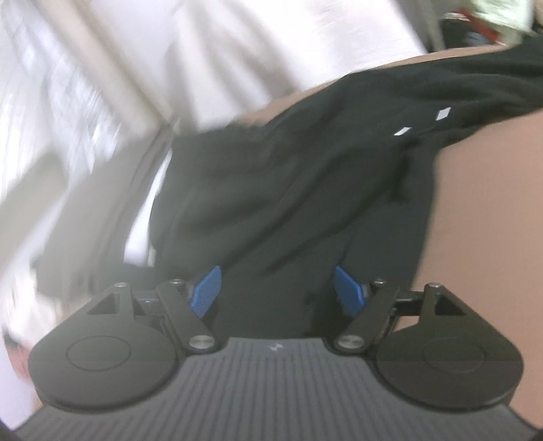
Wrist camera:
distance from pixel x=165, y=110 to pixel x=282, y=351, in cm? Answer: 124.9cm
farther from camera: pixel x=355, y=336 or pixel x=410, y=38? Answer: pixel x=410, y=38
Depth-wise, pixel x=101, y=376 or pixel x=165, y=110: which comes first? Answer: pixel x=101, y=376
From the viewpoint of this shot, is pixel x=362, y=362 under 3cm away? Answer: no
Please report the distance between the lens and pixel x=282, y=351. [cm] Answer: 6.0cm
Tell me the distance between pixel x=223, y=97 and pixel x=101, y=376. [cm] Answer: 87.3cm
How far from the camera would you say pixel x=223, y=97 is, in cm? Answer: 77.7cm
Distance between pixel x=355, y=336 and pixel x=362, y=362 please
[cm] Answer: 1.2cm
